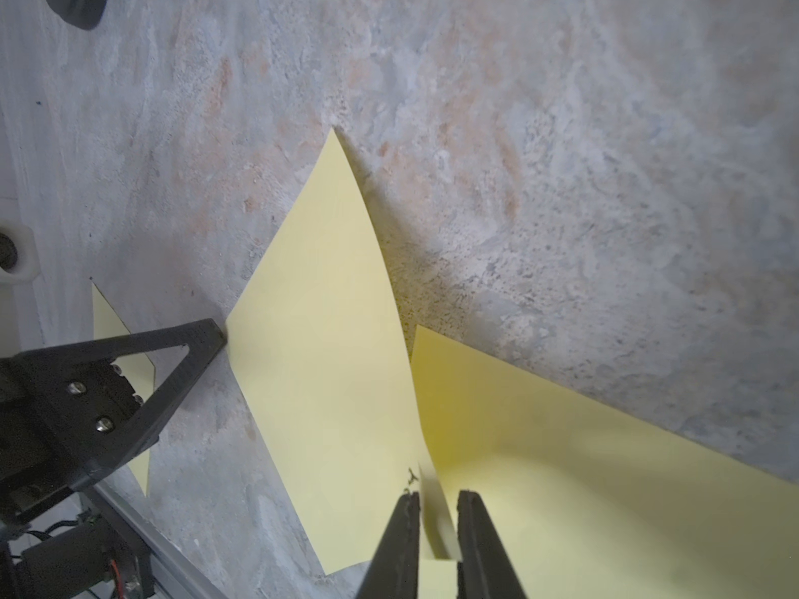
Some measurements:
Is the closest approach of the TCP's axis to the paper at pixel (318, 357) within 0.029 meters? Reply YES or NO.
NO.

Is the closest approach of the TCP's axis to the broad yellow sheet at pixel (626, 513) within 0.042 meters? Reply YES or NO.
NO.

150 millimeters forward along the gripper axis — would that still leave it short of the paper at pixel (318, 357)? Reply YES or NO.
NO.

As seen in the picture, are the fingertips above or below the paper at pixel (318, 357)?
Below.

